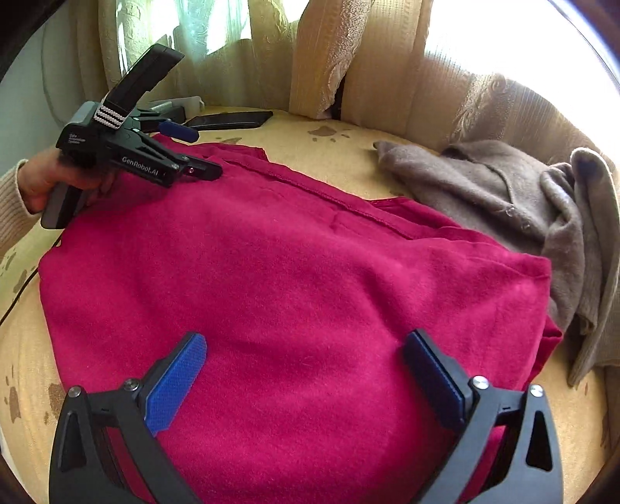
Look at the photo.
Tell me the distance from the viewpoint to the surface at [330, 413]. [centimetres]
Looks like 8.0 cm.
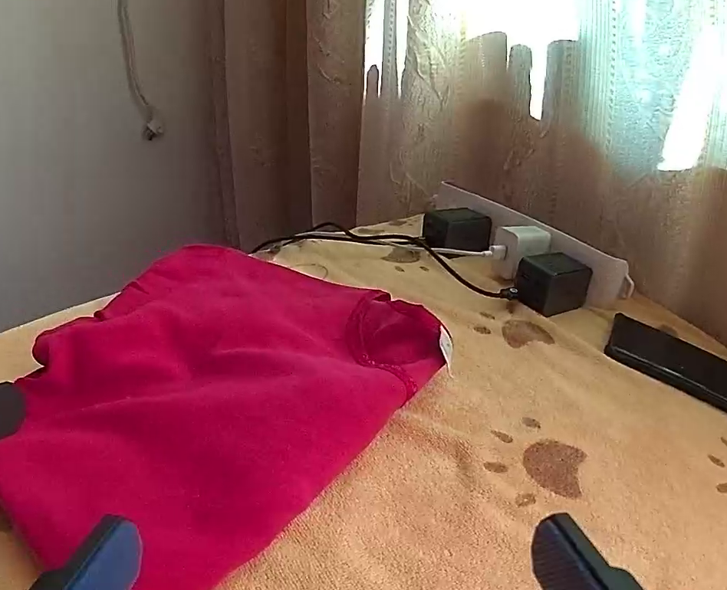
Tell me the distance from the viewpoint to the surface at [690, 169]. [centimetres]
Looks like 35.2 cm.
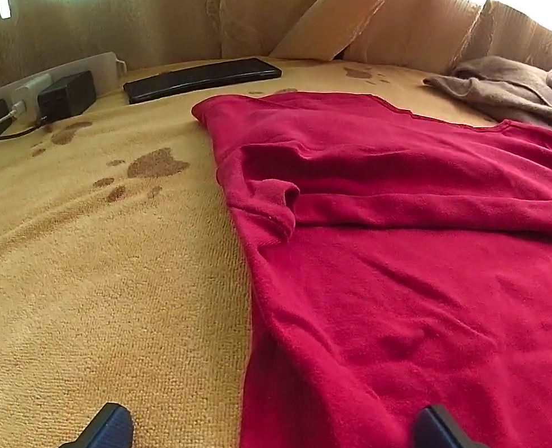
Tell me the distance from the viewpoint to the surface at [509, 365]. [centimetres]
Looks like 11.0 cm.
